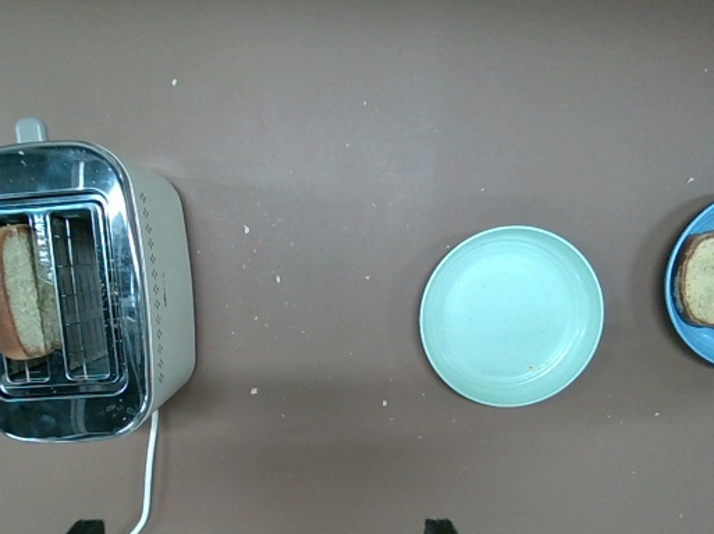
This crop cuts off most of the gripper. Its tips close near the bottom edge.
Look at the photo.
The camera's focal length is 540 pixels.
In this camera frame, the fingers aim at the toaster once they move up.
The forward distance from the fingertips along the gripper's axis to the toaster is 0.313 meters.
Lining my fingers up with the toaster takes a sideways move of 0.187 meters to the left.
